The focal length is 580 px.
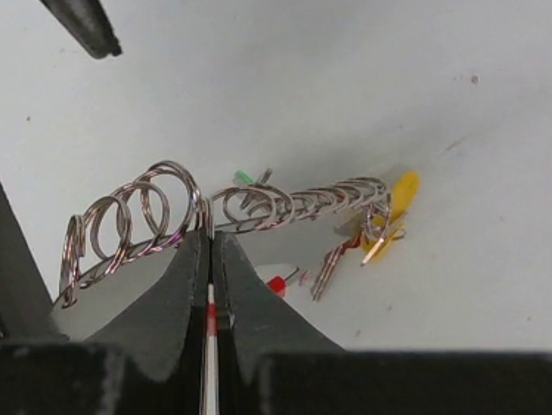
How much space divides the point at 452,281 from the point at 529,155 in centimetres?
7.7

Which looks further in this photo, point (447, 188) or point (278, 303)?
point (447, 188)

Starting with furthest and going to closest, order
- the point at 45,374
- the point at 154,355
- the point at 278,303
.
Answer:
the point at 278,303
the point at 154,355
the point at 45,374

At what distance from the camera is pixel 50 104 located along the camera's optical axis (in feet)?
0.950

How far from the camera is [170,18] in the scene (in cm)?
29.5

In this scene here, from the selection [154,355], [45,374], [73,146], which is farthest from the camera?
[73,146]

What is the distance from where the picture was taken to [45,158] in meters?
0.289

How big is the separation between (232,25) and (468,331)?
0.199m

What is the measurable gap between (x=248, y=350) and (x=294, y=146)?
0.232m

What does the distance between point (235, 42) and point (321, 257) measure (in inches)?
4.74

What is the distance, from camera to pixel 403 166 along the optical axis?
306 mm

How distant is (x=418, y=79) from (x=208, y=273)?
0.228 m

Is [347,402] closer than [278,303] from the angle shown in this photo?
Yes

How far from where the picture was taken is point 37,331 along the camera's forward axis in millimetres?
295

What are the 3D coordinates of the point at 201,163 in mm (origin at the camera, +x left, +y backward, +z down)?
(39, -297, -23)

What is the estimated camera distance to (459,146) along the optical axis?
1.014 feet

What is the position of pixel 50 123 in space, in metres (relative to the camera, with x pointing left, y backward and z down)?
(0.118, -0.290, -0.044)

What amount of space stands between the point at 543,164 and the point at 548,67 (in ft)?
0.169

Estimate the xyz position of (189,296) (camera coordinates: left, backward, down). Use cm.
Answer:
(1.5, -9.7, 1.5)

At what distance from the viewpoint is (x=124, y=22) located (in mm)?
293

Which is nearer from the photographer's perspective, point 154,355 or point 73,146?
point 154,355

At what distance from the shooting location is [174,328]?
0.083m

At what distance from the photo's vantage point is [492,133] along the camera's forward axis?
31.1cm
